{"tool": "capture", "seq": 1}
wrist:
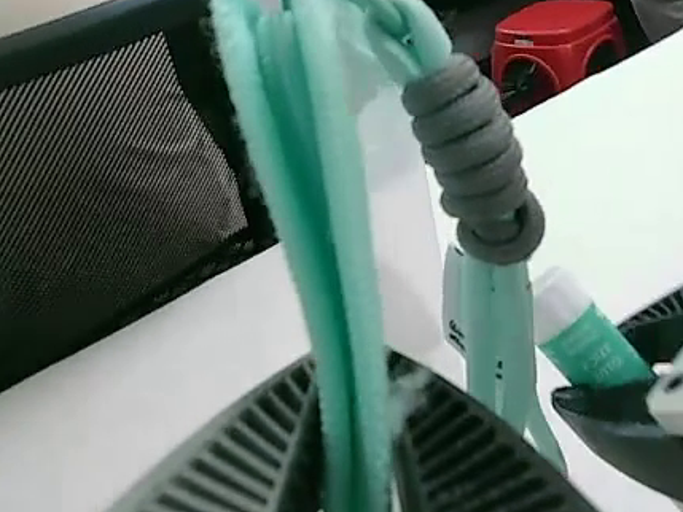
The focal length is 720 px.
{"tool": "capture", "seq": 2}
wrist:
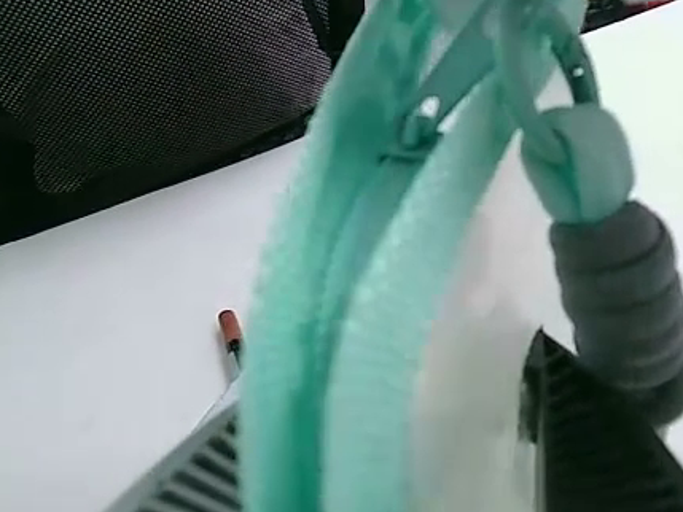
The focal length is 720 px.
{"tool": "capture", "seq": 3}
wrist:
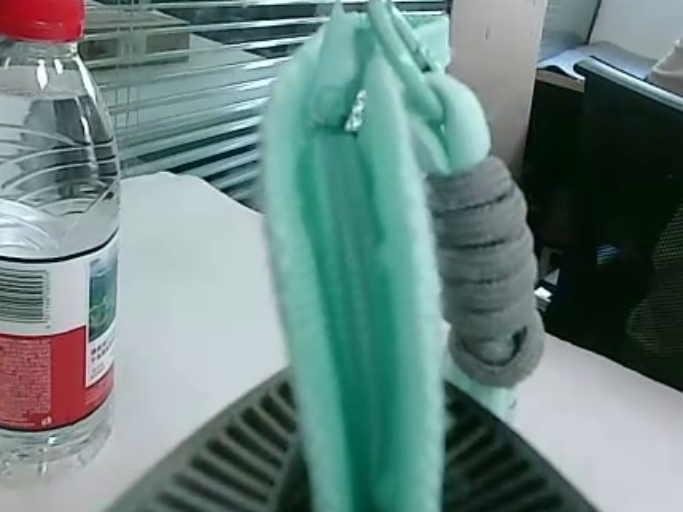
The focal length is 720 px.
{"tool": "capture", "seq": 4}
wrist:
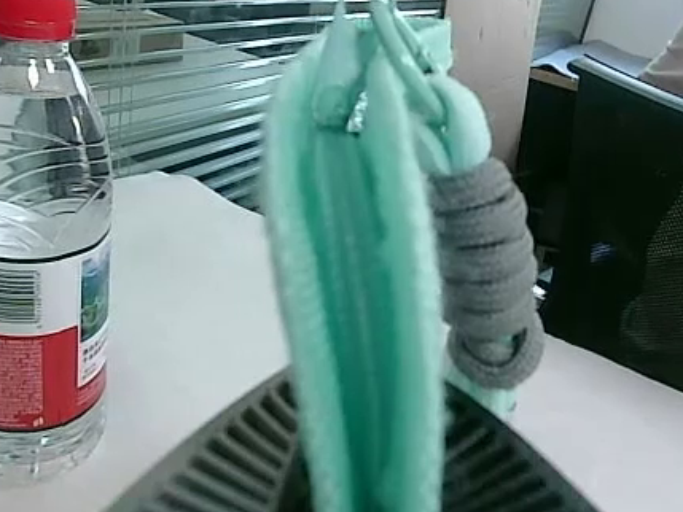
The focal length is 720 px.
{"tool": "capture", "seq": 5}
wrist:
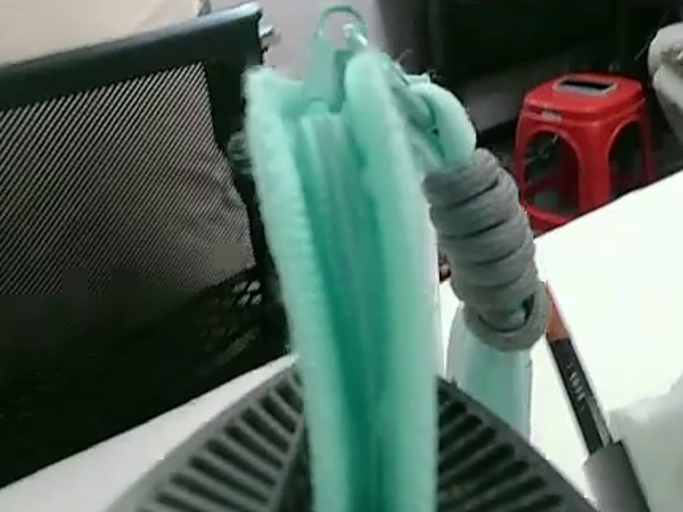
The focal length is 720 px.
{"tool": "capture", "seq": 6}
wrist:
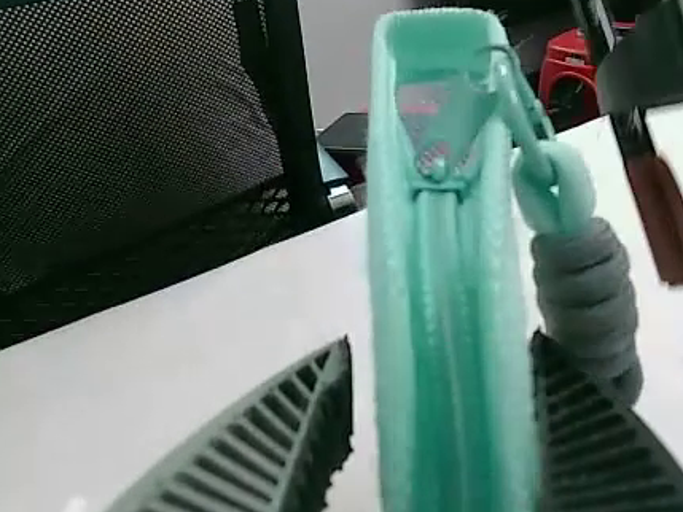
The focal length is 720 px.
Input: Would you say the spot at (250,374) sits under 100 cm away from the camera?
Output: Yes
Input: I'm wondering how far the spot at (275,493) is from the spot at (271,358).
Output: 32.3 cm
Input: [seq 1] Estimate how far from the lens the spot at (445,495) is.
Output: 9.6 cm
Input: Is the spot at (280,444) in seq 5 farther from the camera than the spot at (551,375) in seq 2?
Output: No
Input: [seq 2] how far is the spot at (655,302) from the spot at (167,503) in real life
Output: 9.8 cm
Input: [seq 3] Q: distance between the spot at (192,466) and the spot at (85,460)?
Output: 27.0 cm
